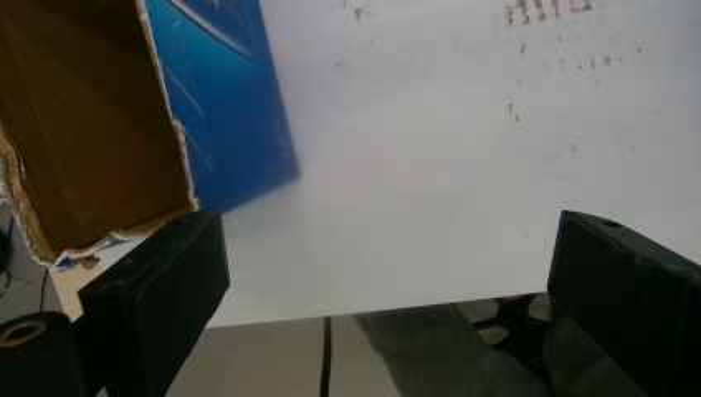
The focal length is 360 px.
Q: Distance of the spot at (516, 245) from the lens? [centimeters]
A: 31.1 centimeters
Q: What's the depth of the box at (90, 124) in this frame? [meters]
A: 0.222 meters
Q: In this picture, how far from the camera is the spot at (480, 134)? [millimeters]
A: 296 millimeters
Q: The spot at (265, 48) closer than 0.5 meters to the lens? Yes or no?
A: Yes
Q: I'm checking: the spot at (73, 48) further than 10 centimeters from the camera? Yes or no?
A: Yes
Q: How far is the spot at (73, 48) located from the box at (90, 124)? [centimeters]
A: 4.7 centimeters
